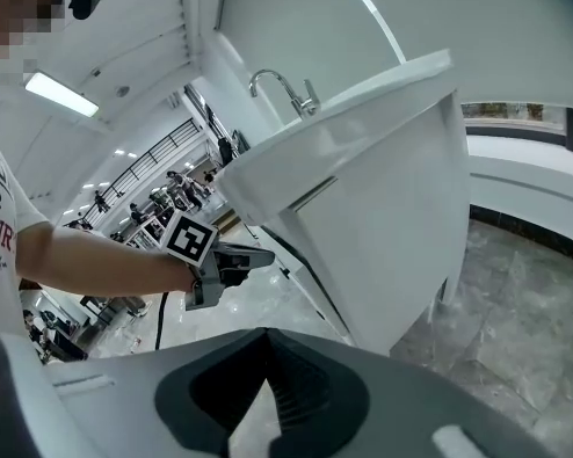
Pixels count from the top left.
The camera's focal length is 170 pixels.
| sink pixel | (368,95) |
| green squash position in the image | no green squash in this image |
